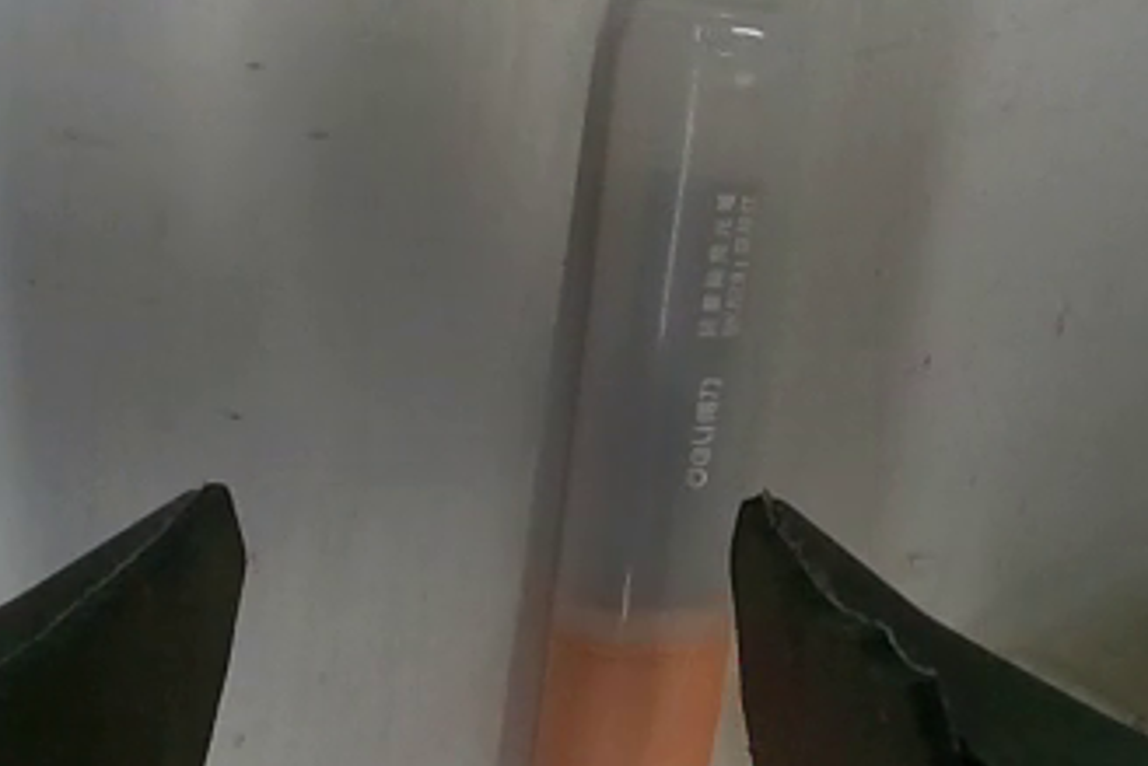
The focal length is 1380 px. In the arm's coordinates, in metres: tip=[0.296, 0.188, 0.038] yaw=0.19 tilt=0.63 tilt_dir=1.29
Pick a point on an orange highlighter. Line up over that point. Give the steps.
Orange highlighter: pixel (666, 365)
Where the gripper would land: (429, 445)
Gap right in the image: about 0.028 m
Gap up in the image: about 0.011 m
Image right, in the arm's axes = (cos(yaw), sin(yaw)) = (cos(0.19), sin(0.19)) = (0.982, 0.189)
Image up, in the arm's axes = (-sin(yaw), cos(yaw)) = (-0.189, 0.982)
Move = gap right * image right + gap up * image up = 0.028 * (0.982, 0.189) + 0.011 * (-0.189, 0.982) = (0.025, 0.016) m
New position = tip + move = (0.296, 0.188) + (0.025, 0.016) = (0.321, 0.204) m
Length of the move = sqrt(0.025^2 + 0.016^2) = 0.030 m
Already lined up (within 0.02 m)? 0.030 >= 0.02, so no
